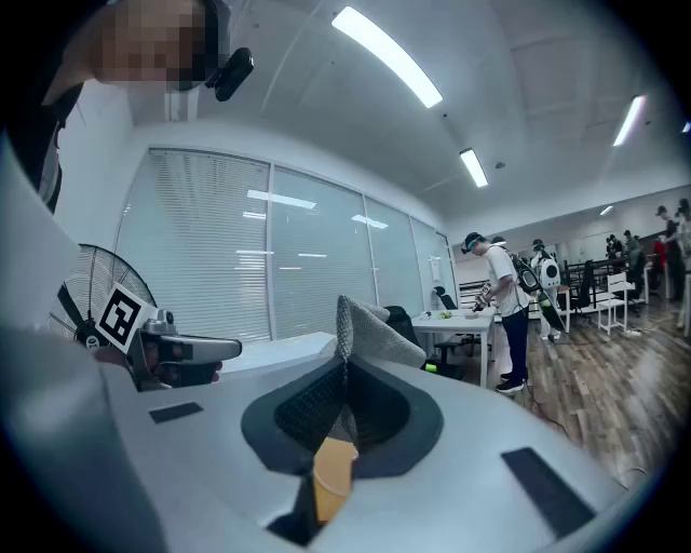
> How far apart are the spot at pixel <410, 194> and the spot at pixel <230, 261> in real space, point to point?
10.2 feet or so.
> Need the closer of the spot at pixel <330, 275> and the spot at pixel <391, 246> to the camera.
The spot at pixel <330, 275> is the nearer one.
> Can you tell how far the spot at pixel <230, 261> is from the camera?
It's roughly 3.1 feet from the lens.
